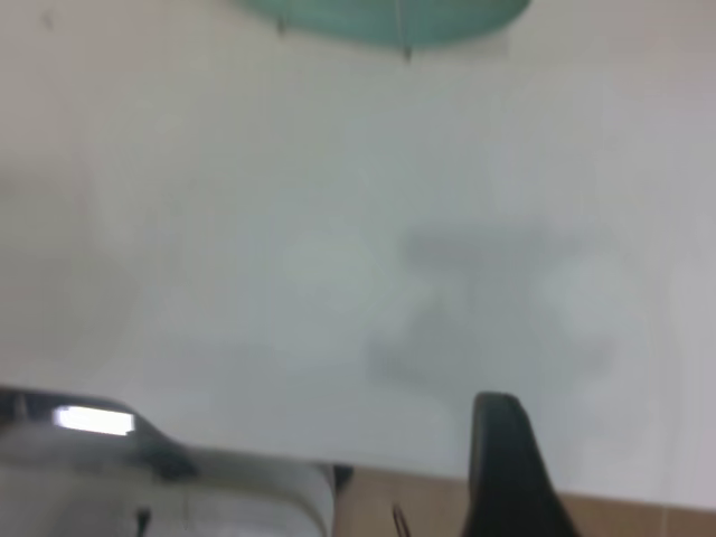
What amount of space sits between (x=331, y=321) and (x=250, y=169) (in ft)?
0.39

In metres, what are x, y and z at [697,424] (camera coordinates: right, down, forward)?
(0.235, 0.102, 0.468)

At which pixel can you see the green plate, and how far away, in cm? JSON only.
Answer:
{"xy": [380, 17], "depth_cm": 44.9}

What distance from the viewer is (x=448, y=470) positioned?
46.9 cm

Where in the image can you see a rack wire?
(401, 34)

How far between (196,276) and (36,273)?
4.24 inches

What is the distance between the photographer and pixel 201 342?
0.47m

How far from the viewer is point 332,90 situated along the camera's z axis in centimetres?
45.8

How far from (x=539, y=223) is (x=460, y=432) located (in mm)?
153

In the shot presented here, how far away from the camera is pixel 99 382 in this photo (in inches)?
18.43

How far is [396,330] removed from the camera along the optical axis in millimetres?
466

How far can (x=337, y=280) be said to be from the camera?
0.47 meters

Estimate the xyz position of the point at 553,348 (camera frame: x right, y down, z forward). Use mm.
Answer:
(137, 51, 466)

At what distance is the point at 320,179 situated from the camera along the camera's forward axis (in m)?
0.46

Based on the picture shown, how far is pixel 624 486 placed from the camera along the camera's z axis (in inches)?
18.45

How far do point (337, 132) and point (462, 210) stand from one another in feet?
0.33
